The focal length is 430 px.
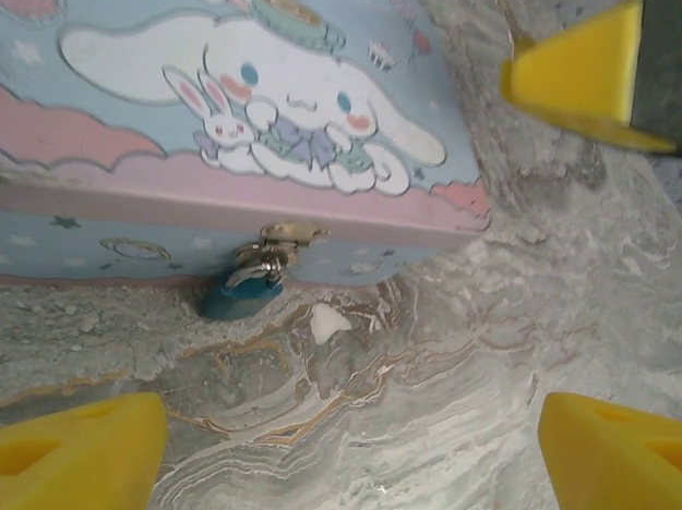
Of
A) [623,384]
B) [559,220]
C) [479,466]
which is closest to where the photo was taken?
[479,466]

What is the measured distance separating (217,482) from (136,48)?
0.461 feet

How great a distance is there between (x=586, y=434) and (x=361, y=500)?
12.8 cm

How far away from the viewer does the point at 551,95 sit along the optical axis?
5.61 inches

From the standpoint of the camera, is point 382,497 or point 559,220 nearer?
point 382,497

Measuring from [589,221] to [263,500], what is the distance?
37.9 cm

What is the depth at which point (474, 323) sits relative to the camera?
25.6 cm

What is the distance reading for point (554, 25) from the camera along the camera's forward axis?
577 mm

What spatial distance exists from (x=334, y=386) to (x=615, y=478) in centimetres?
13.4

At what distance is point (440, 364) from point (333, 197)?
5.40 inches

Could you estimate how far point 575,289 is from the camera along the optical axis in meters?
0.34

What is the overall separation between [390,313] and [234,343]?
0.09m

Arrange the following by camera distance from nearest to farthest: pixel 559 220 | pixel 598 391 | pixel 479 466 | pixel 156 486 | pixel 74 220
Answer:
1. pixel 74 220
2. pixel 156 486
3. pixel 479 466
4. pixel 598 391
5. pixel 559 220

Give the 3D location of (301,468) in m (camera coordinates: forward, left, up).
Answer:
(0.168, 0.016, -0.084)

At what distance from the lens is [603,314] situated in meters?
0.35

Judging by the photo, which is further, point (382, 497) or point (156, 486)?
point (382, 497)

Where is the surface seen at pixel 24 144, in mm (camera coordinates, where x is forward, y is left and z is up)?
(88, 65, 23)

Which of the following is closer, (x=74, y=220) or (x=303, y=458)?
(x=74, y=220)

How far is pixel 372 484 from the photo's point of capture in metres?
0.18

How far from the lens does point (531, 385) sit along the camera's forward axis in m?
0.26

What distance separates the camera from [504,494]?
21.9cm

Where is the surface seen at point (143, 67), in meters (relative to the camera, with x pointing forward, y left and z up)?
(0.110, 0.051, 0.049)

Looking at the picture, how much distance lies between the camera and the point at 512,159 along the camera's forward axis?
0.36 metres
